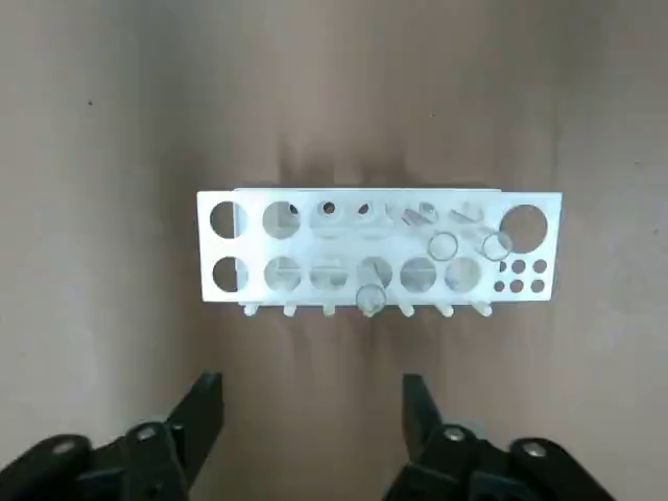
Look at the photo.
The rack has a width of 77 millimeters.
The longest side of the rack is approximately 222 millimeters.
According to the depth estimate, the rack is 248 millimeters from the camera.
